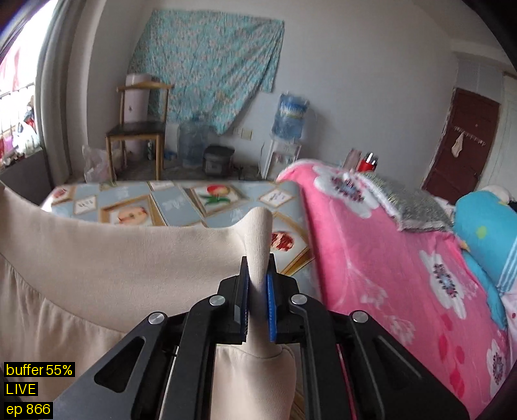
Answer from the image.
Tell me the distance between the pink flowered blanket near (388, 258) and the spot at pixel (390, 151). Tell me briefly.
Somewhere around 2.08 metres.

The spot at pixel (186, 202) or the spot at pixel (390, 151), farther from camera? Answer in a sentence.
The spot at pixel (390, 151) is further.

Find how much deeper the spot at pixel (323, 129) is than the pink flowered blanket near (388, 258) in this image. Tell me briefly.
1.35 metres.

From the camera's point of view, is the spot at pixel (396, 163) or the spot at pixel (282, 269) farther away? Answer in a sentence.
The spot at pixel (396, 163), it's more distant.

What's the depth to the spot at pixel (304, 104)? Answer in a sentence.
That's 1.37 metres.

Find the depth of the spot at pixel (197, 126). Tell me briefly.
Maybe 1.49 metres.

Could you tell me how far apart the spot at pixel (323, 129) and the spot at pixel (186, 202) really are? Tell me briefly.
roughly 1.68 metres

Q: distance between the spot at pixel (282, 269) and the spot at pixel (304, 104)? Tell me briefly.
Roughly 1.47 metres.

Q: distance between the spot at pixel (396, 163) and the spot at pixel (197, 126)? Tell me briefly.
Close to 2.20 metres.

